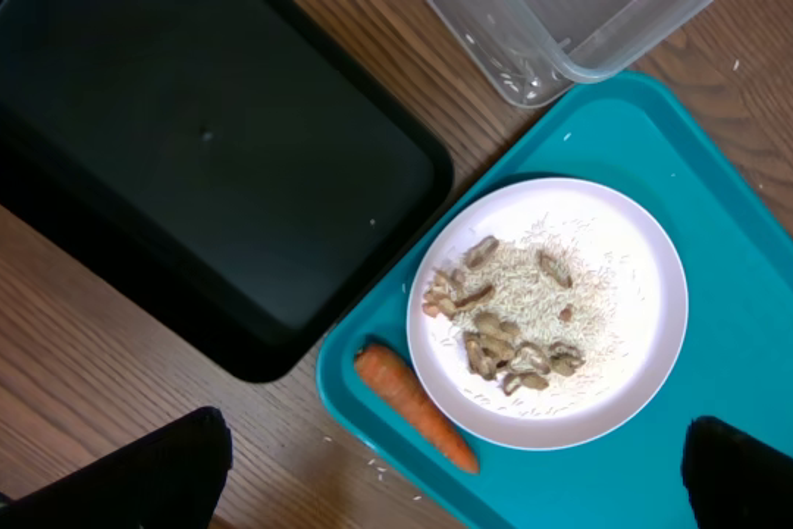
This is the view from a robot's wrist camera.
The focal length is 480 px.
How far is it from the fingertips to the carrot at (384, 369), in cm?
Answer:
21.4
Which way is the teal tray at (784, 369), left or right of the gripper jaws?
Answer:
right
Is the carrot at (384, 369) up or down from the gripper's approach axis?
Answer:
down
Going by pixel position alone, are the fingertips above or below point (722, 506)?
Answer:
above
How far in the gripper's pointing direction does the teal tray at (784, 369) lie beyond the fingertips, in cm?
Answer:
21.5
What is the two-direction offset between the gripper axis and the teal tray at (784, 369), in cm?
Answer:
right 24.6, down 15.4
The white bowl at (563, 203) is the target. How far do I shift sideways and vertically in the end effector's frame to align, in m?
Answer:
right 0.068, down 0.028
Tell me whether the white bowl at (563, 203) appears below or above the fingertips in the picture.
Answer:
above
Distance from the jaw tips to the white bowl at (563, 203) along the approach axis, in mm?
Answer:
225
